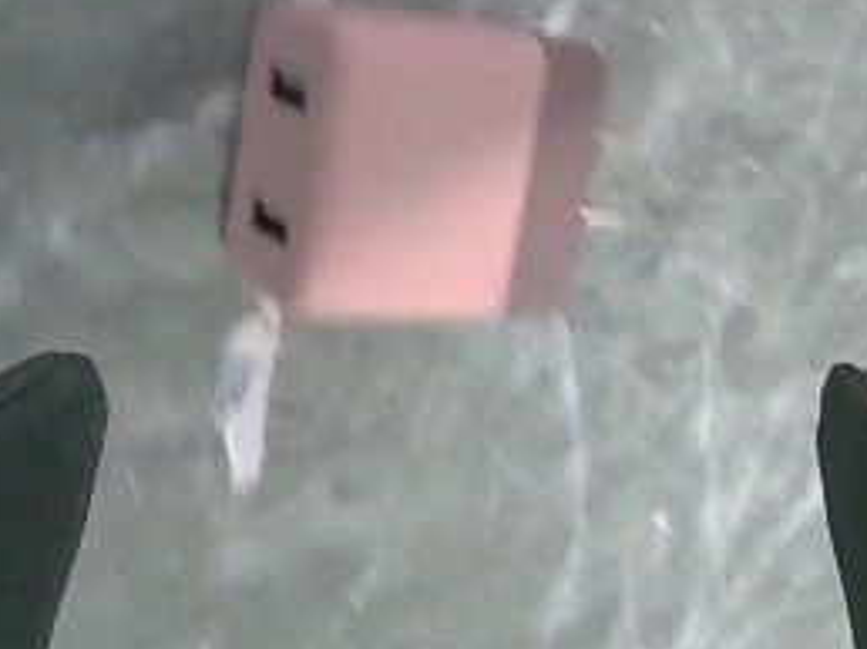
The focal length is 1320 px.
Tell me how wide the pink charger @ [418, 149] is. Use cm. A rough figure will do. Roughly 5cm.
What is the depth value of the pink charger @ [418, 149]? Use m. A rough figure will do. I'd say 0.17m.
